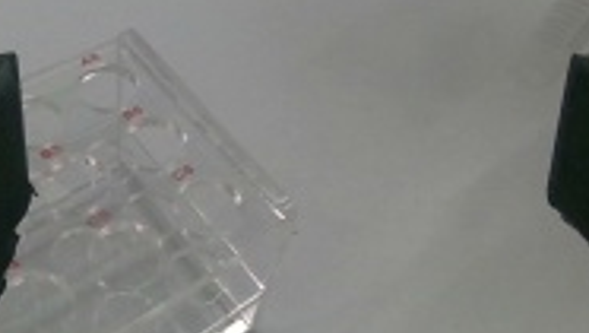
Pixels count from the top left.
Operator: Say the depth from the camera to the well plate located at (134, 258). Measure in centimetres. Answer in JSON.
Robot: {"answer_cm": 16.6}
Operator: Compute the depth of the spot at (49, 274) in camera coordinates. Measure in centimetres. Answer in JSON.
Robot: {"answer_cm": 15.8}
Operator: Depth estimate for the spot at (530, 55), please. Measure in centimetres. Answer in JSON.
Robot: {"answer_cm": 34.0}
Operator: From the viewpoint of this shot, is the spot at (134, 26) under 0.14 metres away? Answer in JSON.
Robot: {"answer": false}
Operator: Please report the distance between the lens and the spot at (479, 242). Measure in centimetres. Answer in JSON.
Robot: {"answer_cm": 27.1}
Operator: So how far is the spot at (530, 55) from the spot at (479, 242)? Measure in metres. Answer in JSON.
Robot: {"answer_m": 0.116}
